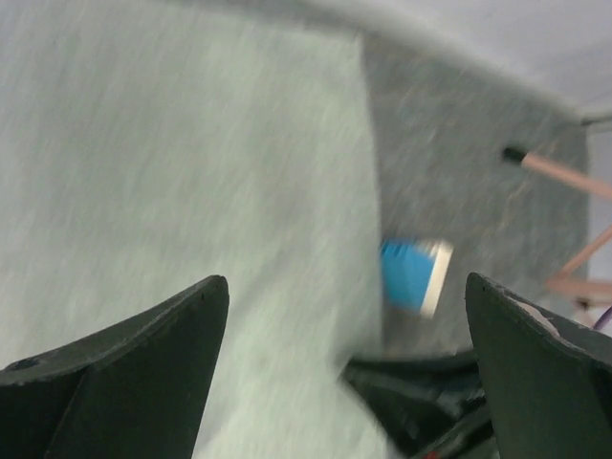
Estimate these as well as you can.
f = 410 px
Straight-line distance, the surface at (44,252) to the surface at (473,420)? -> 270 mm
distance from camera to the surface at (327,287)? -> 332 mm
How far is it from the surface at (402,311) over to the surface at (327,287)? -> 94 mm
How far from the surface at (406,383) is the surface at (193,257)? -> 173 mm
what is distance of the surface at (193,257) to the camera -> 273 mm
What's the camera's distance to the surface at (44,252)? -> 229 mm
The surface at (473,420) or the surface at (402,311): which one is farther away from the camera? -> The surface at (402,311)
